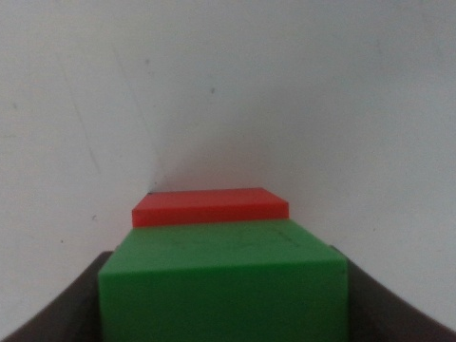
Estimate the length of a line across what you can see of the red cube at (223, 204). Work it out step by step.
Physical span ≈ 5.6 cm
Edge pixels: (132, 210), (286, 201)
Span in pixels = √((286 - 132)² + (210 - 201)²) = 154 px
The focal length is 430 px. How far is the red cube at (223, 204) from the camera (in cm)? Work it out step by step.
Distance = focal length × physical span / span in pixels = 430 × 5.6 / 154 = 15.6 cm
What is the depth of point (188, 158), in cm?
17.8
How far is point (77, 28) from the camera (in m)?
0.174
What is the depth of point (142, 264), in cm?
9.2
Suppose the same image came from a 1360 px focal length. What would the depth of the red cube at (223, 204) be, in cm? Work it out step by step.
Distance = focal length × physical span / span in pixels = 1360 × 5.6 / 154 = 49.5 cm
